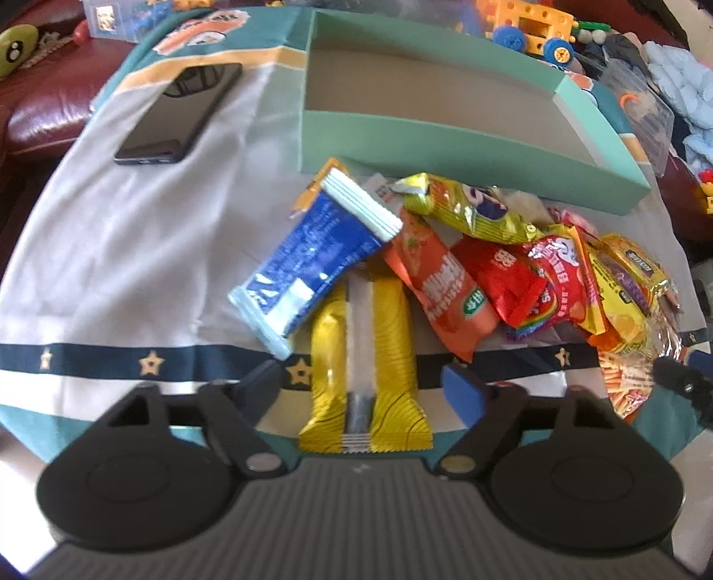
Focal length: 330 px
From the camera's viewpoint, is the spot at pixel 335,89 closer in than the spot at pixel 536,231? Reply YES or NO.
NO
What's the camera depth reading for the spot at pixel 332,570 in m? No need to be exact. Just the number.
0.03
Tell me the distance between the camera and the spot at pixel 231,297. In m, please. No need to be exact. Just the number.
0.18
Depth estimate for the spot at pixel 401,492, please. In m, please. No need to be exact. Just the number.
0.05
What is the Euclidean distance between the spot at pixel 401,492 and the spot at pixel 520,65 in m? No need to be exact. Just the number.
0.50
Determine the distance from the spot at pixel 536,231 to the spot at pixel 335,89. In m, please. No need to be exact. Just the number.
0.23
Which is closest to the camera between the spot at pixel 103,350 and the spot at pixel 520,65?
spot at pixel 103,350
